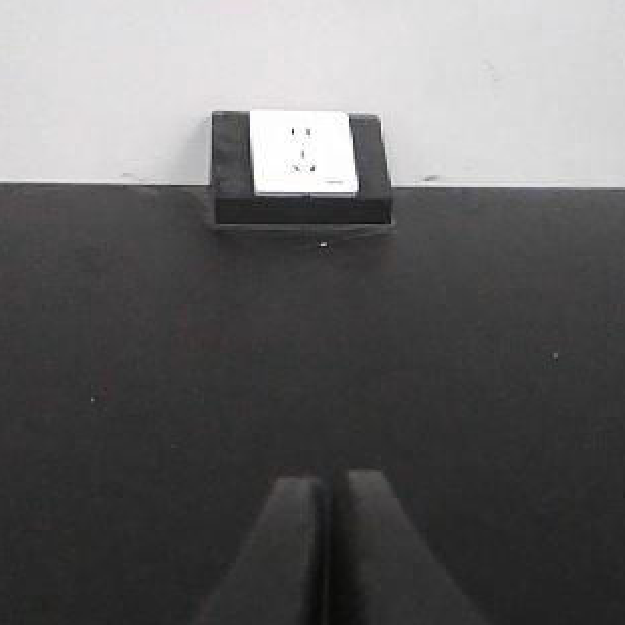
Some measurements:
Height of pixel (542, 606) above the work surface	0.0 cm.
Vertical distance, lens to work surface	31.7 cm.
